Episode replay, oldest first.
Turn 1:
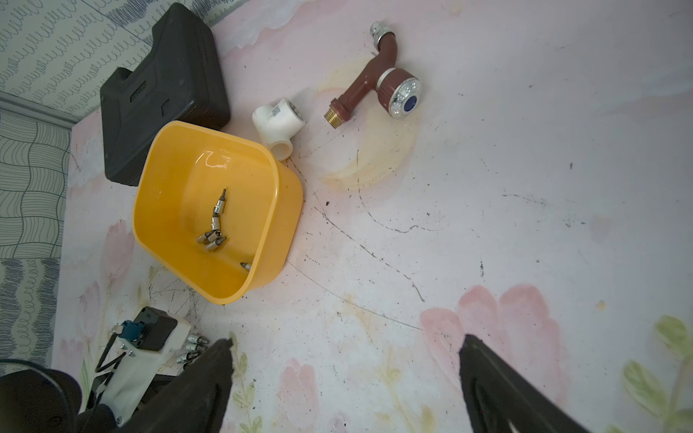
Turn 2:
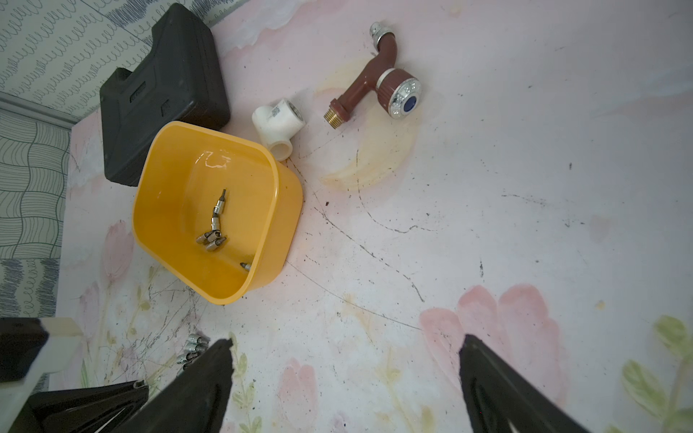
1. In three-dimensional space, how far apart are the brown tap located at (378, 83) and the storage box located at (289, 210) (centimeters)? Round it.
15 cm
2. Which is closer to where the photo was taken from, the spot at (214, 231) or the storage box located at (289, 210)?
The storage box located at (289, 210)
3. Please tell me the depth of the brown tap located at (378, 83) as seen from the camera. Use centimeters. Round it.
24 cm
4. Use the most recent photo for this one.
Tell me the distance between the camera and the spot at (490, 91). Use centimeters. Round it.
23 cm
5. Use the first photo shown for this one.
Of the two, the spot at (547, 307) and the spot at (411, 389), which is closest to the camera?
The spot at (547, 307)
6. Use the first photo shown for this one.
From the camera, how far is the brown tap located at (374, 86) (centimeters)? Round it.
25 cm
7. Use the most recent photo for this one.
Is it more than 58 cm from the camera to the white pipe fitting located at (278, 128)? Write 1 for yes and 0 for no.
0
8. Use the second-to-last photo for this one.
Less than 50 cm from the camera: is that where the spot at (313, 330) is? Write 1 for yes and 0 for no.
1
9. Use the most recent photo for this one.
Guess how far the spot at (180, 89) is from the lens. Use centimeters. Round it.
33 cm
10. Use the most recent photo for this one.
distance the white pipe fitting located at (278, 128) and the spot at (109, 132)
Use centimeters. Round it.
33 cm
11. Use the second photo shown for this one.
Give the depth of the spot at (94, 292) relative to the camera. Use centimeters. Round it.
48 cm
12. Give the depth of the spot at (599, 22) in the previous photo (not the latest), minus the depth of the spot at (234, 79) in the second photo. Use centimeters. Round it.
-18 cm
